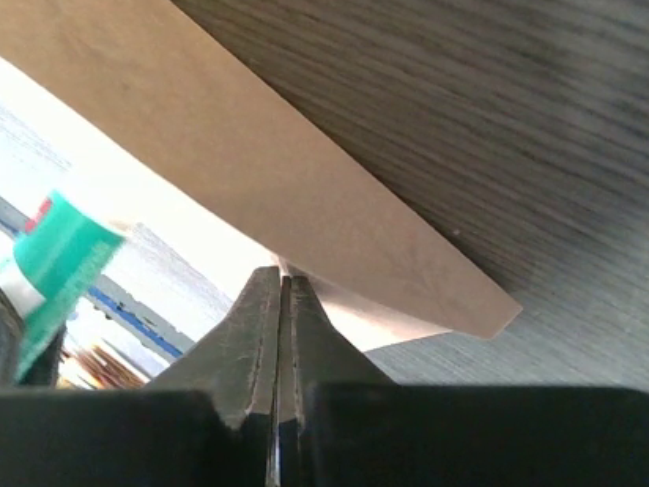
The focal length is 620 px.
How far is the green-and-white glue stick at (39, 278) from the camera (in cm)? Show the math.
Physical size: about 1.7 cm
Edge pixels: (10, 257), (74, 303)
Size in pixels = sqrt((74 - 10)^2 + (303 - 257)^2) = 79 px
Distance from the camera = focal length * physical size / size in pixels = 620 * 1.7 / 79 = 13.3 cm
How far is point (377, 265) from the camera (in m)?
0.096
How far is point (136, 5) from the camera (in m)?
0.092
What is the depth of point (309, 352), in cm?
9.3
